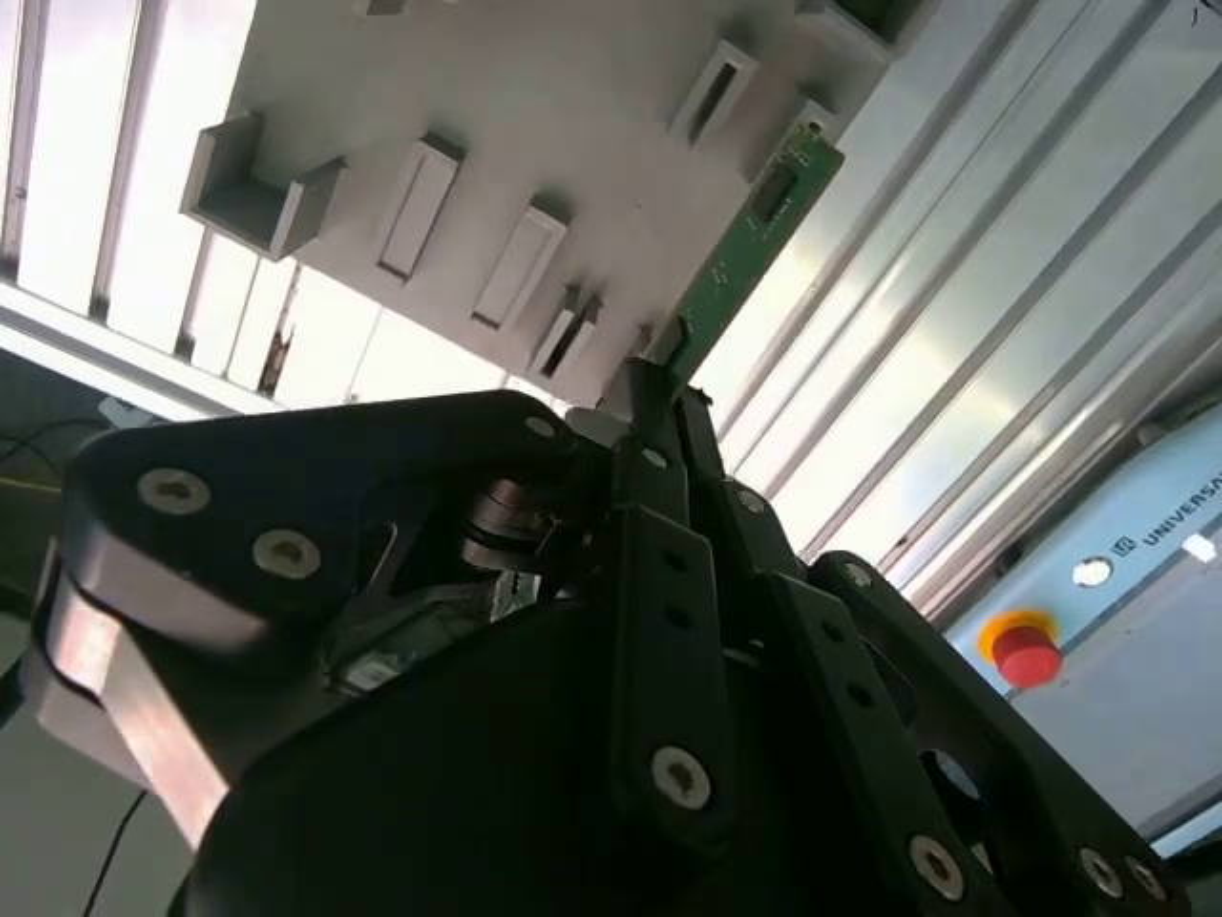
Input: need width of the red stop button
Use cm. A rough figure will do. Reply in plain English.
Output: Best guess: 3 centimetres.
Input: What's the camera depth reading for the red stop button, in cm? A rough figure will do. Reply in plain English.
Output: 35 centimetres from the camera.
